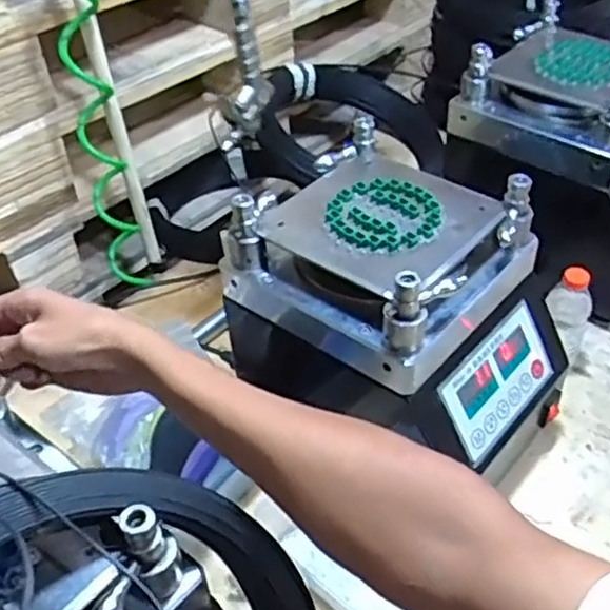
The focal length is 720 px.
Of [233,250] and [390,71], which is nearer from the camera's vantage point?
[233,250]

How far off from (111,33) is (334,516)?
0.957 meters

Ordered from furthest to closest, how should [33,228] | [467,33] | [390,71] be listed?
1. [390,71]
2. [467,33]
3. [33,228]

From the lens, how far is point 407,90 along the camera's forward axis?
54.29 inches

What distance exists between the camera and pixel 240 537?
440 millimetres

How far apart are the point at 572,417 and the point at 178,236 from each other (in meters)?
0.622

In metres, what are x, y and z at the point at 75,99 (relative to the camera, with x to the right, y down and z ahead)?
(-0.294, -0.263, 0.959)

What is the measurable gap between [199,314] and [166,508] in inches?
23.36

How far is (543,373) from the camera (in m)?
0.705

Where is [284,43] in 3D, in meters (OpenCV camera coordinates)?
(-0.030, -0.420, 1.190)

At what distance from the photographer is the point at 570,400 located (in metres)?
0.830

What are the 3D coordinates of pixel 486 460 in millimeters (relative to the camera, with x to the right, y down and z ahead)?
(166, 143, 643)

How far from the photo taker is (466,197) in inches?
26.29

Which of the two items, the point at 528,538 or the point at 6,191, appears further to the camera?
the point at 6,191

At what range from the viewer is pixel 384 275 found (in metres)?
0.592

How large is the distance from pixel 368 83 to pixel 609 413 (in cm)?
71.7

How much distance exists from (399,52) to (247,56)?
77.4cm

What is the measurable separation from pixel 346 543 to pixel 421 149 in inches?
38.57

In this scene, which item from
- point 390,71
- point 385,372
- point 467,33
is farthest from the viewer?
point 390,71

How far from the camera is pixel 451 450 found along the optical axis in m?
0.620

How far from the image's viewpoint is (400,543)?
363 mm

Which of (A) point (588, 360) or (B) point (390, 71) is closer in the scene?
(A) point (588, 360)

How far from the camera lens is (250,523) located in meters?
0.449
